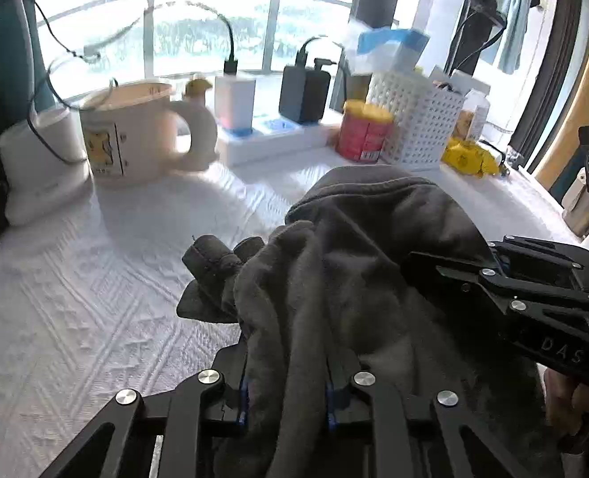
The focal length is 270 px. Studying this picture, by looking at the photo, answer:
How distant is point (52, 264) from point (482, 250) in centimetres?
27.5

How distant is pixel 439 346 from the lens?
12.3cm

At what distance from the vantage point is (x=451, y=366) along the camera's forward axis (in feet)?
0.38

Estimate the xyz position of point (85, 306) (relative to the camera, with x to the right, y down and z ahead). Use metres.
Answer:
(-0.128, 0.039, 0.127)

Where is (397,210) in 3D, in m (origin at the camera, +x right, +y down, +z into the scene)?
(0.056, -0.016, 0.142)

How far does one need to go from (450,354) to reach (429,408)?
0.250ft

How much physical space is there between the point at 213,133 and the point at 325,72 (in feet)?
0.48

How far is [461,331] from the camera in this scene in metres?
0.13

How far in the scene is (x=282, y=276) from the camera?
102 millimetres

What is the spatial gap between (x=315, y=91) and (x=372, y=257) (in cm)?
22.0

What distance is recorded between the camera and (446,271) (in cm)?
12.0

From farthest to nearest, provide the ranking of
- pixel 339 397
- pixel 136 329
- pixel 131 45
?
pixel 131 45 → pixel 136 329 → pixel 339 397

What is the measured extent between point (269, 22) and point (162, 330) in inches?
74.23

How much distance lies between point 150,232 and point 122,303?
61 millimetres

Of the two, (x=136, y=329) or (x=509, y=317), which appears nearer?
(x=509, y=317)

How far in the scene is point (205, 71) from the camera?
1482mm

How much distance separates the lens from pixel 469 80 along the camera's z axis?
284mm

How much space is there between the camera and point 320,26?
1.48 metres

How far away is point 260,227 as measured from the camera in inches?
7.91

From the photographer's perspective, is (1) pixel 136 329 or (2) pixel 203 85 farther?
(2) pixel 203 85

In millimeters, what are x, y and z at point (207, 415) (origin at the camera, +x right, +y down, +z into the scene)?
(-24, 49, 62)

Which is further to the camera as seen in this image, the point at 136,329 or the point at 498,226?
the point at 498,226

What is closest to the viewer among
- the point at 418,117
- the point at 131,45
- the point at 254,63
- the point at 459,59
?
the point at 418,117
